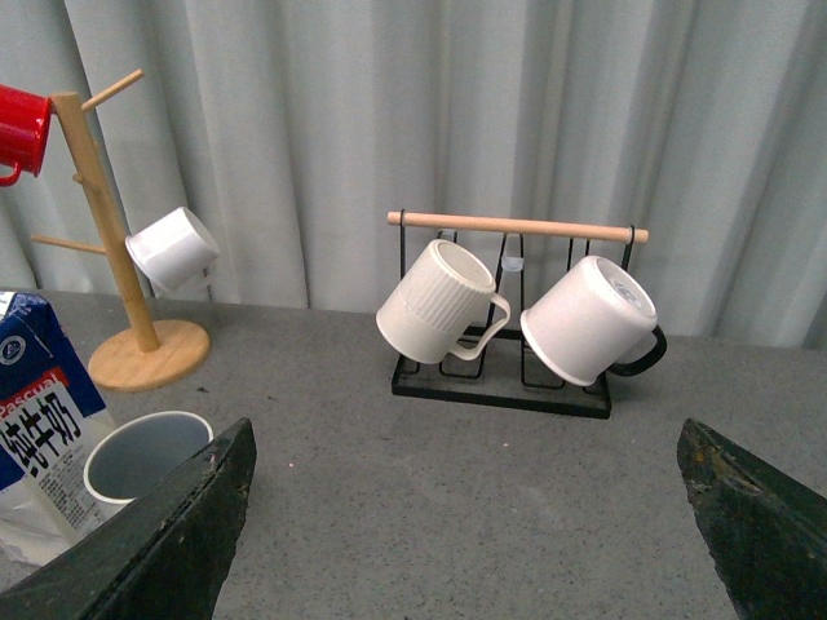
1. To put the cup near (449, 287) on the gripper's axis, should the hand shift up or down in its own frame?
Down.
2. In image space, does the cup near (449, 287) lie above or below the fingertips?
Above.
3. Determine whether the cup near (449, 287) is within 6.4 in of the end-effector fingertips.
No.
